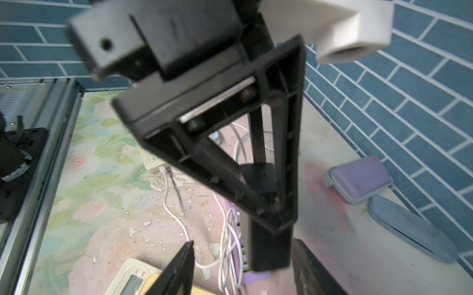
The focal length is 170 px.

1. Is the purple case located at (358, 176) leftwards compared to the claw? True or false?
false
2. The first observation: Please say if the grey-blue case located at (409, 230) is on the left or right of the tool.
right
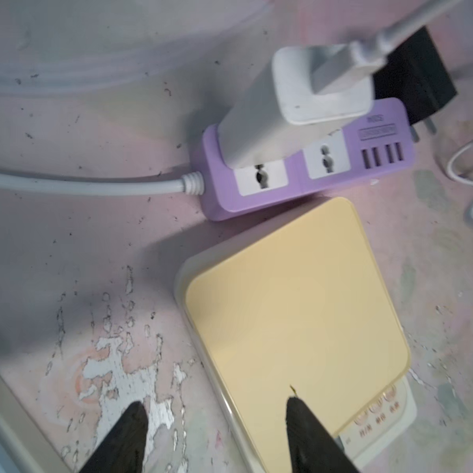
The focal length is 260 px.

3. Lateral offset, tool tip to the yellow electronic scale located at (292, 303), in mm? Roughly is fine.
46 millimetres right
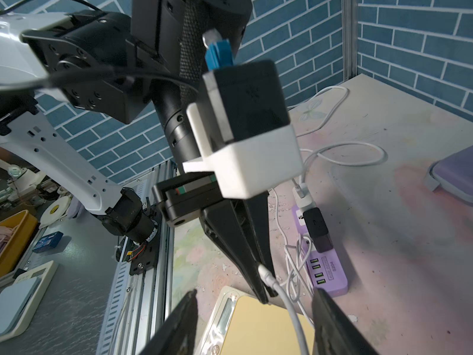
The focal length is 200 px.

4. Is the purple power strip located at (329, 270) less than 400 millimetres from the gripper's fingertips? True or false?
true
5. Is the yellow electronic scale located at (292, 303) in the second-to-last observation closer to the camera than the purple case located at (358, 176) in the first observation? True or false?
true
